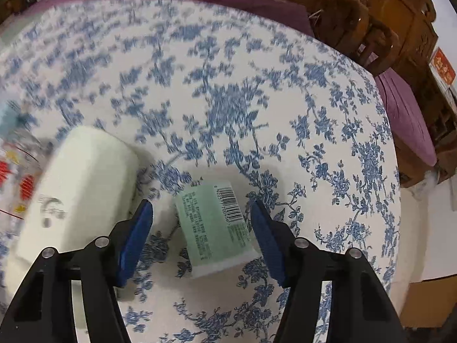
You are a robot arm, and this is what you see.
Prompt: Give a pixel on a green packet, and its distance along the optical axis in cm.
Response: (x=219, y=227), 12.0 cm

